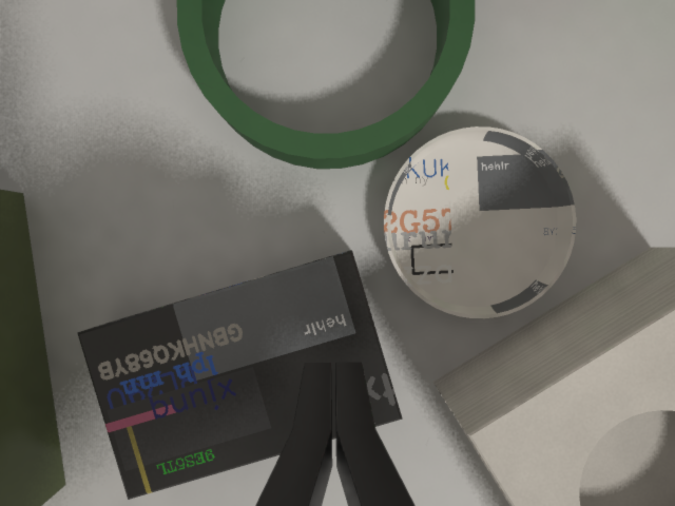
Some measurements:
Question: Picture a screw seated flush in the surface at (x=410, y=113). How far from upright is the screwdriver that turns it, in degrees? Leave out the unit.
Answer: 0

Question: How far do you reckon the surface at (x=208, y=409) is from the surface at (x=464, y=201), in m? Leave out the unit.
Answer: 0.108

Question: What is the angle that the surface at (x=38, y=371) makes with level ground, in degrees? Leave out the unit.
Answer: 90

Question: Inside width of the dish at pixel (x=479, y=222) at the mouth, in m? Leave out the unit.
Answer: 0.061

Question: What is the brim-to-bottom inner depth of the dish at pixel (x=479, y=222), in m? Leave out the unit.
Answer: 0.008

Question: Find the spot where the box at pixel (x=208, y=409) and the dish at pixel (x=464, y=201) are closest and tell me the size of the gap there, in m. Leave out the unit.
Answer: 0.011

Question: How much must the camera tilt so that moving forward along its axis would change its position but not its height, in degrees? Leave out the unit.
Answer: 89

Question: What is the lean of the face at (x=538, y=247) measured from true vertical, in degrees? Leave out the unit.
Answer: 90

